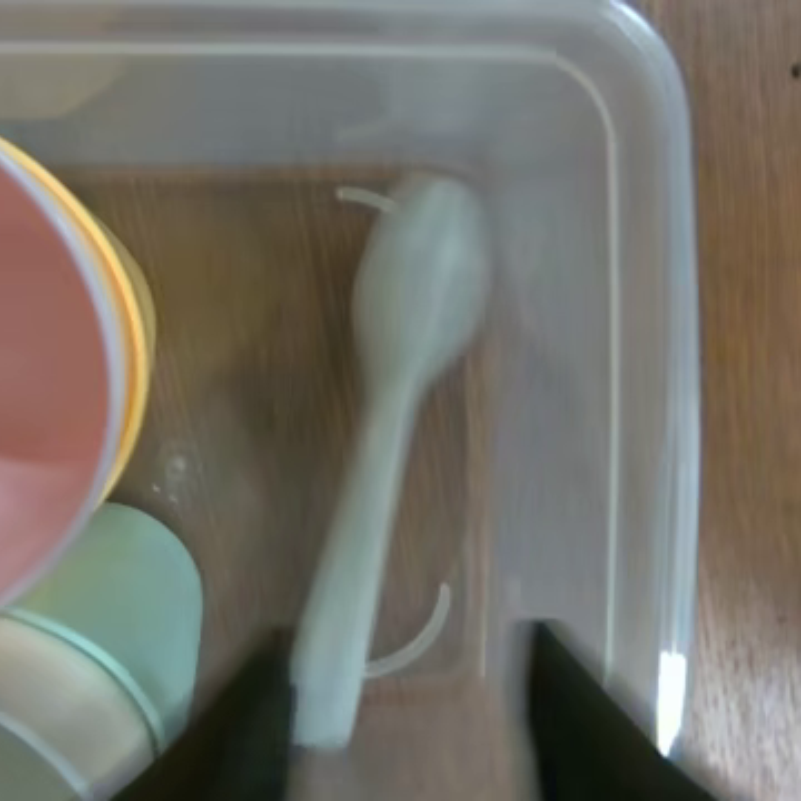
How far do I need to slide sideways to line up with the container located at (519, 96)? Measure in millimetres. No need to be exact. Roughly 29 mm to the right for the container located at (519, 96).
vertical offset, wrist-cam image, gripper line to the container located at (519, 96)
Measure in millimetres. No need to be exact. 61 mm up in the wrist view.
How far off is the container located at (519, 96) from whoever took this picture? Measure in millimetres. No need to be exact. It's roughly 196 mm from the lens.
